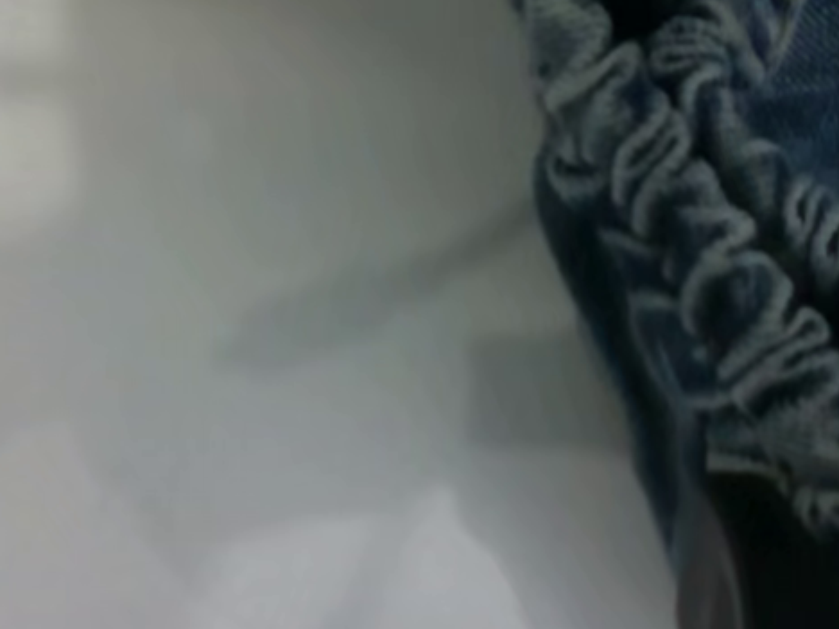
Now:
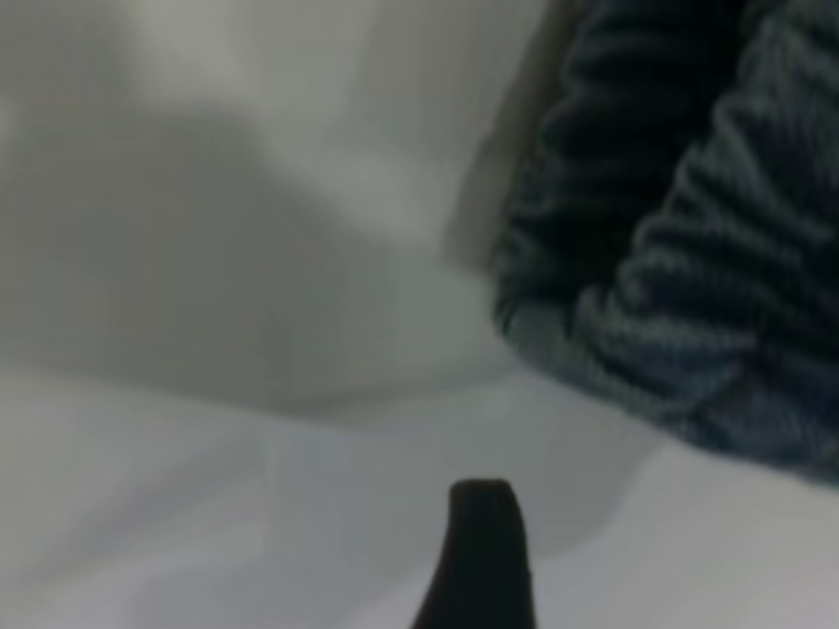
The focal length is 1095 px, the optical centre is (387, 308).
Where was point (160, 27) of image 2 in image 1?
out of view
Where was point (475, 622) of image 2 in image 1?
on the gripper
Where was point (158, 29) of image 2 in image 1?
out of view
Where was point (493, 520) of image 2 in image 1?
on the gripper
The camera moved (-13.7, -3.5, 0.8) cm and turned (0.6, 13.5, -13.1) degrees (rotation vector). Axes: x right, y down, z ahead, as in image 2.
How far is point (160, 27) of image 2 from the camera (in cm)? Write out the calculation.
Match in image 1: out of view, so can't triangulate
Depth by eye ~ 12.9 cm
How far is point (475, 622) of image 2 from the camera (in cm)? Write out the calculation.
Match in image 1: it moves with the camera, so can't triangulate
Depth by eye ~ 9.6 cm
